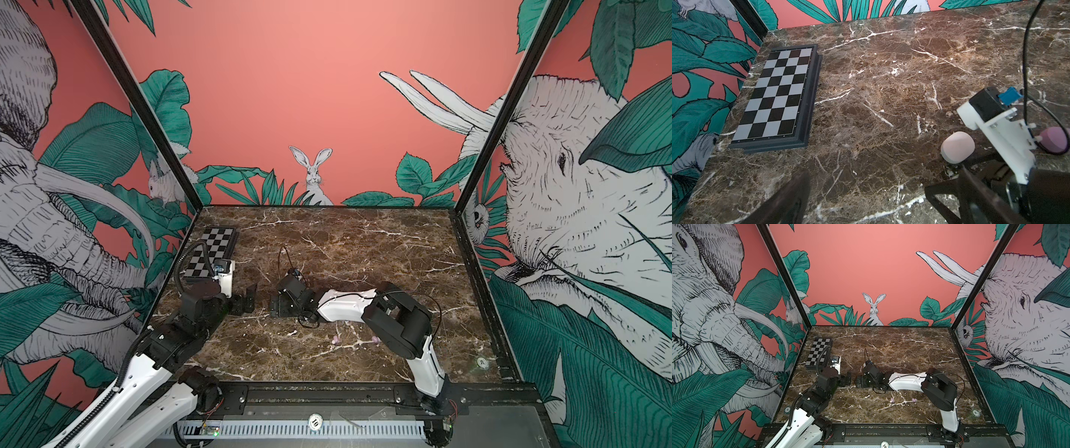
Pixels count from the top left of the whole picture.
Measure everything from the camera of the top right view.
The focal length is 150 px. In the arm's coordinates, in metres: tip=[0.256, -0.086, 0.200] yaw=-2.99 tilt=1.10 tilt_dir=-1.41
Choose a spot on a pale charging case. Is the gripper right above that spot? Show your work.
Pale charging case: pixel (957, 146)
Going straight down, the gripper lands at: (883, 198)
Offset right in the picture ≈ 0.132 m
Offset up in the picture ≈ 0.067 m
Picture right, in the arm's axes = (cos(yaw), sin(yaw)) = (cos(-2.99), sin(-2.99)) = (-0.989, -0.151)
Picture up, in the arm's axes = (-sin(yaw), cos(yaw)) = (0.151, -0.989)
Move = offset right × picture right + offset up × picture up = 0.132 × (-0.989, -0.151) + 0.067 × (0.151, -0.989) = (-0.120, -0.086) m
New position = tip + move = (0.256, -0.086) + (-0.120, -0.086) = (0.136, -0.172) m
Length of the move = √((-0.120)² + (-0.086)²) = 0.148 m
Lined up (within 0.02 m)? 0.148 ≥ 0.02, so no
